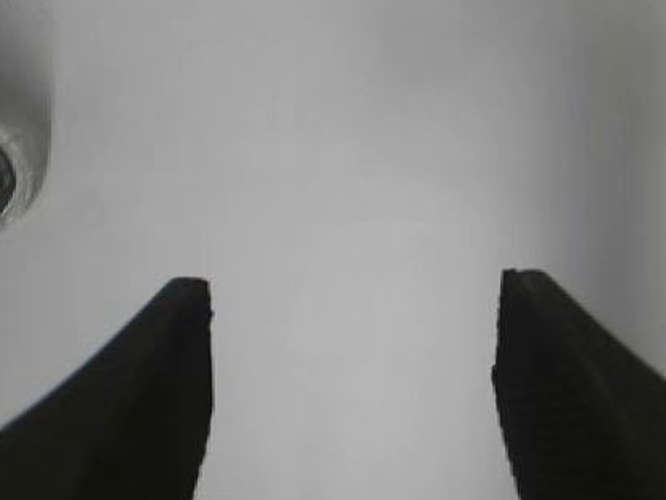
Query: distance from camera to the spot at x=96, y=381? Report lengths in centimetres. Answer in a sentence.
Result: The spot at x=96, y=381 has a depth from the camera of 9.0 cm.
Query: What is the distance between the camera and the spot at x=42, y=354? Report lengths in centimetres. Answer in a sentence.
Result: Seen from the camera, the spot at x=42, y=354 lies at a depth of 37.0 cm.
Query: How much further away from here is the spot at x=273, y=144 than the spot at x=198, y=308? Report lengths in centimetres. Answer in a sentence.
Result: How much farther the spot at x=273, y=144 is than the spot at x=198, y=308 from the camera: 22.4 cm.
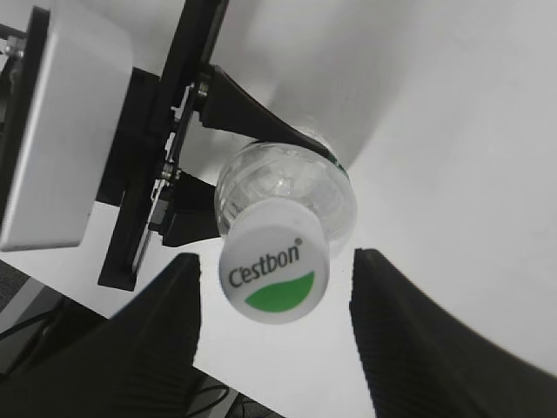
Query: distance from camera to the spot at x=489, y=87? Report lengths in centimetres. Answer in a sentence.
Result: The spot at x=489, y=87 has a depth from the camera of 26.7 cm.
Query: What is the distance between the camera and the spot at x=145, y=186? Report lengths in centimetres. Answer in a sentence.
Result: Seen from the camera, the spot at x=145, y=186 lies at a depth of 18.8 cm.
Query: How much further away from here is the spot at x=538, y=307 than the cap at pixel x=275, y=271? Report lengths in centimetres. Answer in a sentence.
Result: How much farther the spot at x=538, y=307 is than the cap at pixel x=275, y=271 from the camera: 17.7 cm.
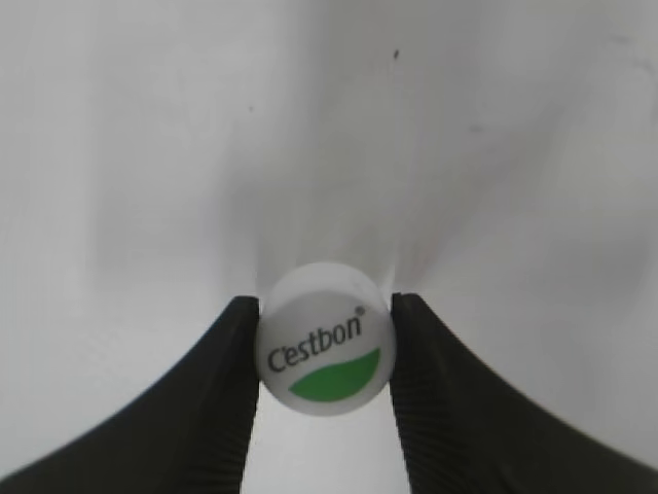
Query: distance from camera to the cap at pixel x=326, y=351? Report lengths in centimetres. Answer in a sentence.
Result: The cap at pixel x=326, y=351 has a depth from the camera of 10.5 cm.
Query: What is the distance between the camera and the spot at x=146, y=421? Report lengths in centimetres. Answer in a sentence.
Result: Seen from the camera, the spot at x=146, y=421 lies at a depth of 7.1 cm.
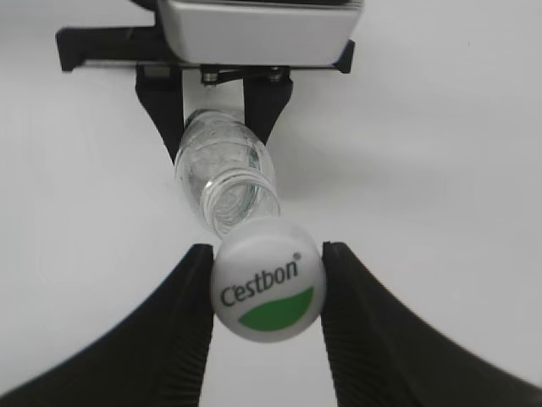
Query: distance from camera to the cap at pixel x=268, y=281? Report lengths in centimetres. Answer in a sentence.
Result: The cap at pixel x=268, y=281 has a depth from the camera of 10.5 cm.
Query: What is the distance between the camera and the spot at x=527, y=270? Report lengths in centimetres. Answer in a sentence.
Result: Seen from the camera, the spot at x=527, y=270 lies at a depth of 41.7 cm.
